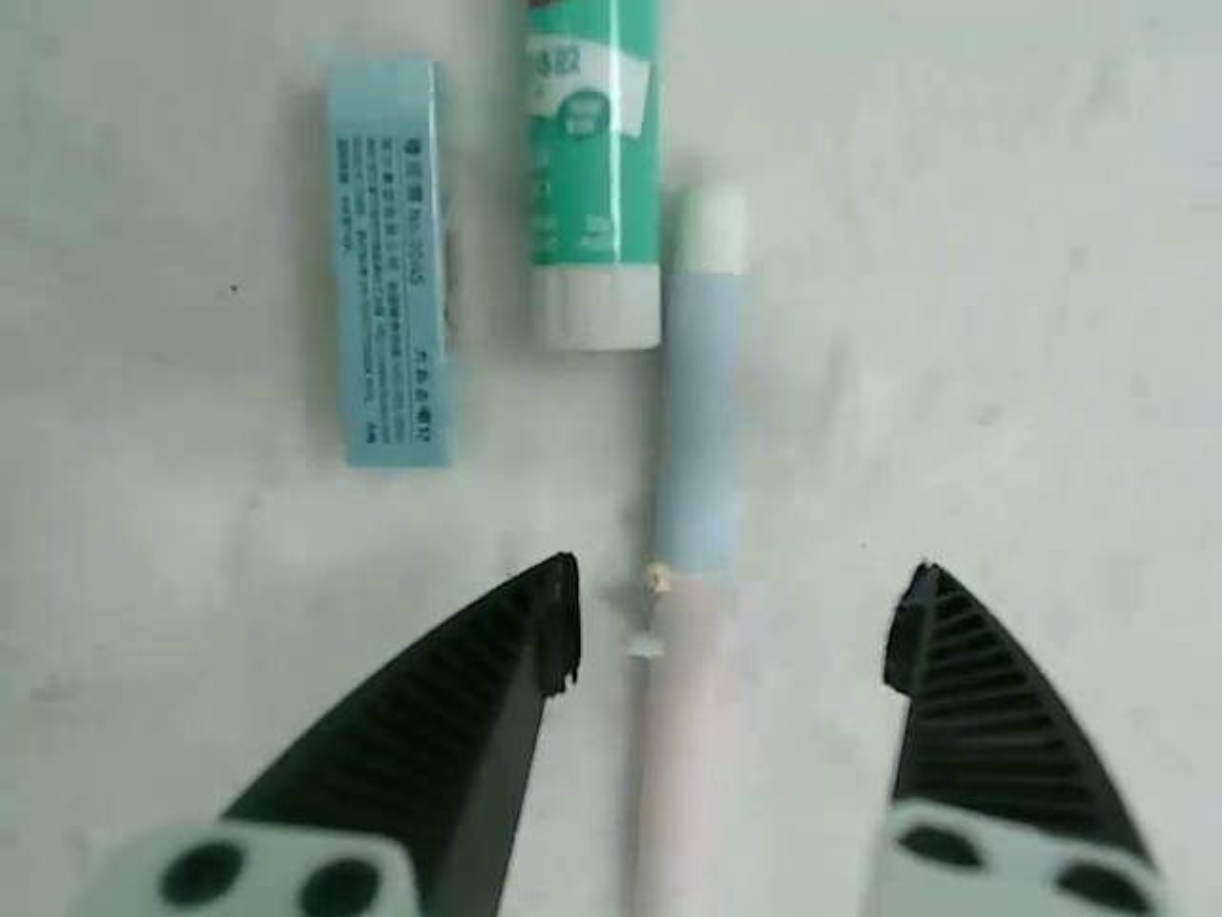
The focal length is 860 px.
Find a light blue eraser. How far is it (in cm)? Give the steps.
Pixel: (392, 287)
Endpoints: (377, 61), (401, 467)
Apparent span = sqrt((401 - 377)^2 + (467 - 61)^2) = 407 px
Actual span: about 7.3 cm
Distance = focal length * actual span / apparent span = 860 * 7.3 / 407 = 15.4 cm
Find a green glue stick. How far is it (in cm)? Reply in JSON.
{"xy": [594, 172], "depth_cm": 15.1}
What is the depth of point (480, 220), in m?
0.171
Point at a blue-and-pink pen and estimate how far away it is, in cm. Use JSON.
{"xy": [697, 480], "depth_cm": 18.0}
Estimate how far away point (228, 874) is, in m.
0.071
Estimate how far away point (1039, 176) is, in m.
0.181
